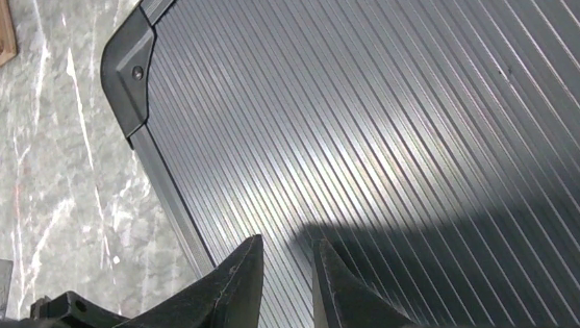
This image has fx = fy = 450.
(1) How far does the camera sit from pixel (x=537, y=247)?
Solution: 11.4 centimetres
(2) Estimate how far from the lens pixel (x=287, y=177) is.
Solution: 15.5 centimetres
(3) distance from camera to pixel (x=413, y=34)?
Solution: 13.0 centimetres
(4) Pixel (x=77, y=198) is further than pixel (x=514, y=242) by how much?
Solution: 27.2 centimetres
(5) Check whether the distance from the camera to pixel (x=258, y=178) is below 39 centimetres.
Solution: Yes
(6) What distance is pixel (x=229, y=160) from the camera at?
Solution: 16.8 centimetres
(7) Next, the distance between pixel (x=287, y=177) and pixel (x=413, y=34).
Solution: 6.0 centimetres
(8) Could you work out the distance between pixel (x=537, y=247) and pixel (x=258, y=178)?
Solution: 9.1 centimetres
